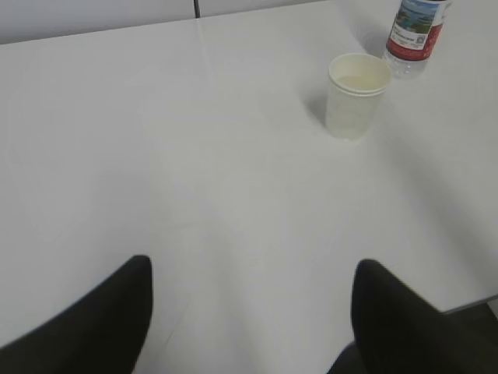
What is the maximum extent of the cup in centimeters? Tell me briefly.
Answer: About 10.4 cm, I think.
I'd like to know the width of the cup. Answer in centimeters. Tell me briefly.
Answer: Somewhere near 5.9 cm.
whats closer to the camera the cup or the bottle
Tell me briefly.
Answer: That would be the cup.
